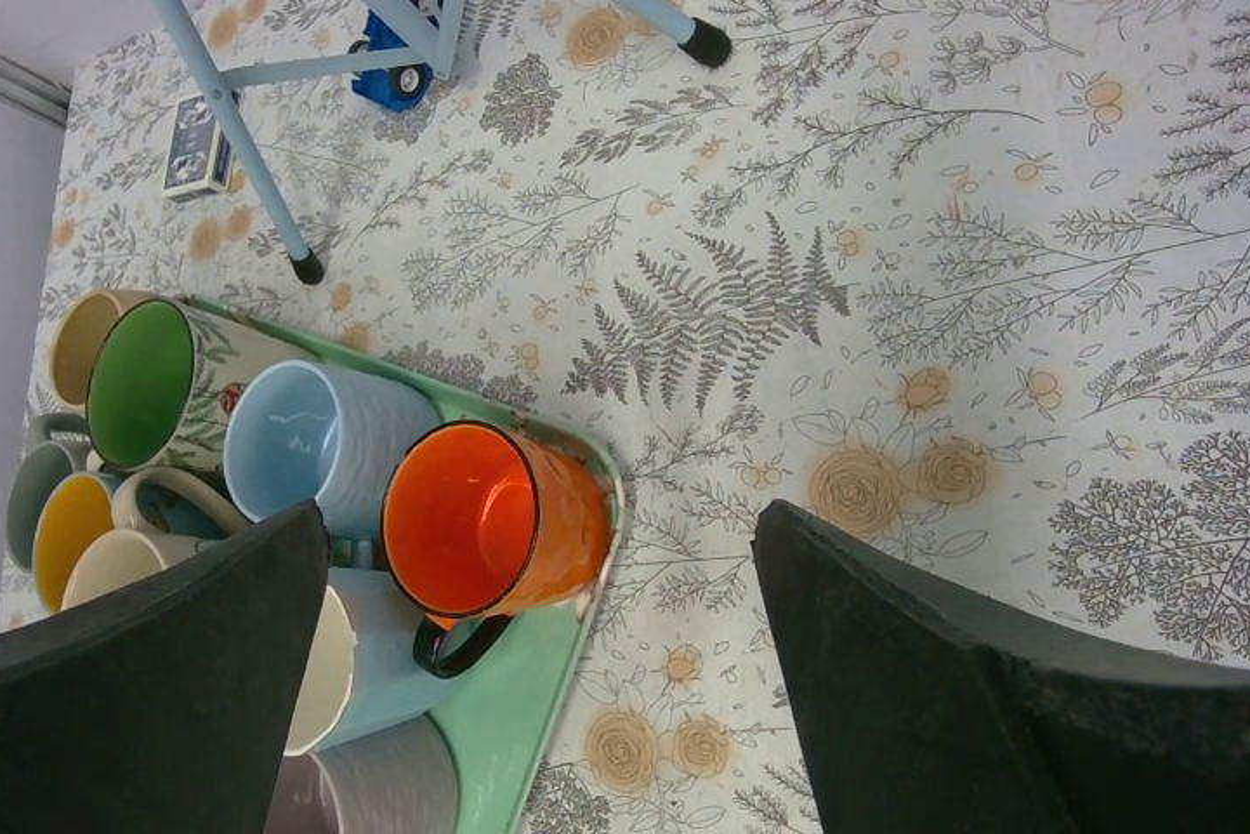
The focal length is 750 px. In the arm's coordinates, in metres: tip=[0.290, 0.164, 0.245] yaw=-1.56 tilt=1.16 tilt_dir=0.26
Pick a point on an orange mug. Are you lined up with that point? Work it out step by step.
Orange mug: pixel (492, 503)
Where the gripper would land if lowered vertically: (795, 558)
Offset right in the image ≈ -0.158 m
Offset up in the image ≈ 0.035 m
Image right, in the arm's axes = (cos(yaw), sin(yaw)) = (cos(-1.56), sin(-1.56)) = (0.011, -1.000)
Image up, in the arm's axes = (-sin(yaw), cos(yaw)) = (1.000, 0.011)
Move = offset right × image right + offset up × image up = -0.158 × (0.011, -1.000) + 0.035 × (1.000, 0.011) = (0.033, 0.158) m
Target = tip + move = (0.290, 0.164) + (0.033, 0.158) = (0.323, 0.322) m
Length of the move = √(0.033² + 0.158²) = 0.161 m
Lined up (within 0.02 m)? 0.161 ≥ 0.02, so no
